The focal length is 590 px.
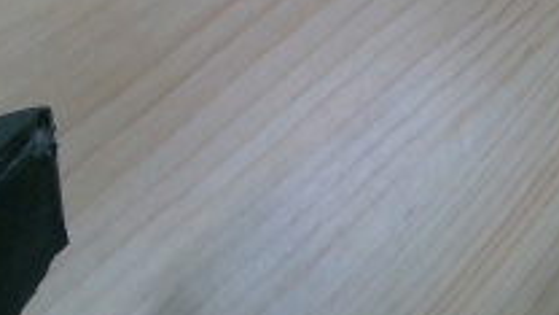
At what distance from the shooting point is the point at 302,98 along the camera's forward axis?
16.8 cm

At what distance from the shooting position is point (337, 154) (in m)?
0.16

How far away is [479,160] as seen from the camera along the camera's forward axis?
160 millimetres

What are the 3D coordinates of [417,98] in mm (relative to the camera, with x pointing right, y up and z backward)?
(39, 17, -167)

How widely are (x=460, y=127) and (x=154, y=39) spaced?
9.4 cm

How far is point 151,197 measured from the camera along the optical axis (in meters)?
0.16

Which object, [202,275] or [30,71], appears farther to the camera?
[30,71]

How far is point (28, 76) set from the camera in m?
0.17

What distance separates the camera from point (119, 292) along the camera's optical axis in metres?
0.15

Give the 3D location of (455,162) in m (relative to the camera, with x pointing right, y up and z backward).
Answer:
(0.047, -0.001, -0.160)

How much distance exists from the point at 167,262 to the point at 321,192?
44 mm

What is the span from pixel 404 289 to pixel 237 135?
59 millimetres

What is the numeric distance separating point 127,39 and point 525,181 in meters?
0.12

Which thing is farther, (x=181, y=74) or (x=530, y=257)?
(x=181, y=74)

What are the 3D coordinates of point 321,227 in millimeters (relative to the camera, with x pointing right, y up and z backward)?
(11, -18, -154)

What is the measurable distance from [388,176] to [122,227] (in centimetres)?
7.2

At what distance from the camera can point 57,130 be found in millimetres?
163

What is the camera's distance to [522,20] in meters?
0.18

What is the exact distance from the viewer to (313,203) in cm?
15.6

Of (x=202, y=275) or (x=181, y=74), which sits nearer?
(x=202, y=275)

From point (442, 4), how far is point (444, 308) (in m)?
0.09
